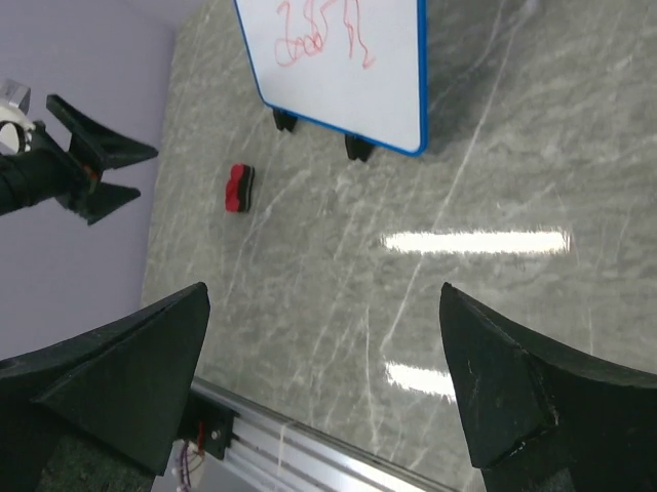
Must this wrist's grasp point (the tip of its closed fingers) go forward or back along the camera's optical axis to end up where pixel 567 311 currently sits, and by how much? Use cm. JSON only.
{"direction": "forward", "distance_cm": 15.8}

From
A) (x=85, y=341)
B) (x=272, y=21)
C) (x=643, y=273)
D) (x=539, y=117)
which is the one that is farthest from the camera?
(x=272, y=21)

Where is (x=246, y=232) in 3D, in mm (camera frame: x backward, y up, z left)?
(-599, 18, 133)

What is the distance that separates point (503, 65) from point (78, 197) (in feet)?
1.572

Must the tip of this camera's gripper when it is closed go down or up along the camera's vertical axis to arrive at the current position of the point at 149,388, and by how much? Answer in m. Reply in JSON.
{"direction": "down", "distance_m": 0.019}

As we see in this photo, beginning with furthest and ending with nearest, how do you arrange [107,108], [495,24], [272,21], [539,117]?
1. [107,108]
2. [272,21]
3. [495,24]
4. [539,117]

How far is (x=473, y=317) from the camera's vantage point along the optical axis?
11.0 centimetres

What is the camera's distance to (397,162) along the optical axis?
1.417 feet

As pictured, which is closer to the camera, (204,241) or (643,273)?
(643,273)

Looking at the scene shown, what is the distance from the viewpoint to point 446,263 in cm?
38.0

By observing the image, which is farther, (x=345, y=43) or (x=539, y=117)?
(x=345, y=43)

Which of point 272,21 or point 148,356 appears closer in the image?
point 148,356

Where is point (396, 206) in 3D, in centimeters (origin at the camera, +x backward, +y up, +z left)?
(-42.5, 3.9, -6.3)

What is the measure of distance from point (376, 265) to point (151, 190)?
0.621 m

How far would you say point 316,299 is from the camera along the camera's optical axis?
0.486 metres

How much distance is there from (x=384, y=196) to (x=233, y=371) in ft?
1.117

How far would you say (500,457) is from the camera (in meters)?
0.092

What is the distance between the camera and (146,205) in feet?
2.788

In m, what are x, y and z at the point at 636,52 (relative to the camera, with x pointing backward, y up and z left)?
(-0.299, 0.143, -0.225)

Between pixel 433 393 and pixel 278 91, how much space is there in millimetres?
407

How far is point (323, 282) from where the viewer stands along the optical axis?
1.581ft

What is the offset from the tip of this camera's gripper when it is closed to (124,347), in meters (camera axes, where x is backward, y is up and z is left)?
(0.058, -0.005, 0.043)

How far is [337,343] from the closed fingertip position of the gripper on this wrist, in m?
0.321

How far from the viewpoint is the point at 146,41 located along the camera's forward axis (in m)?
0.855

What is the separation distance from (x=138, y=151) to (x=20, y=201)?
133mm

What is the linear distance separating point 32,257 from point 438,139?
728 mm

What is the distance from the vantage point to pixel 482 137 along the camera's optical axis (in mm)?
371
